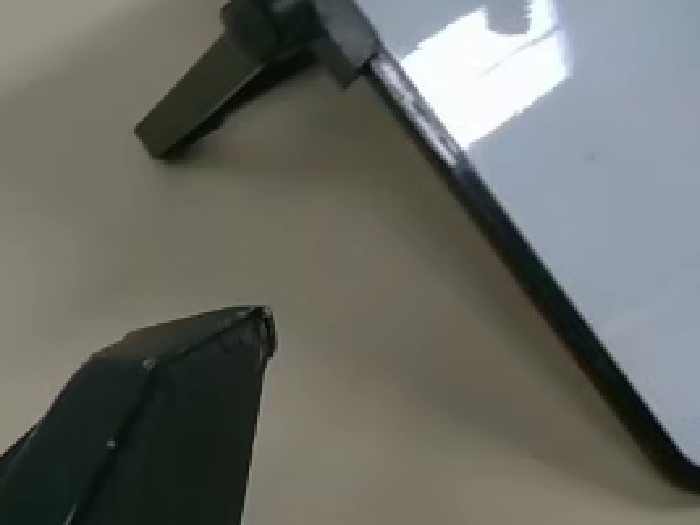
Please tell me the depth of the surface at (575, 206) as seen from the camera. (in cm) approx. 19.2 centimeters
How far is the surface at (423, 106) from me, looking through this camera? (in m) approx. 0.190 meters
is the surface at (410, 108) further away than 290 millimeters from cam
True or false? false
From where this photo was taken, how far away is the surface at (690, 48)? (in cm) approx. 20.9 centimeters
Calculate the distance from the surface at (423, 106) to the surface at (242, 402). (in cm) approx. 10.3 centimeters
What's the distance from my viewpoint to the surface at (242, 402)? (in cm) approx. 9.8 centimeters
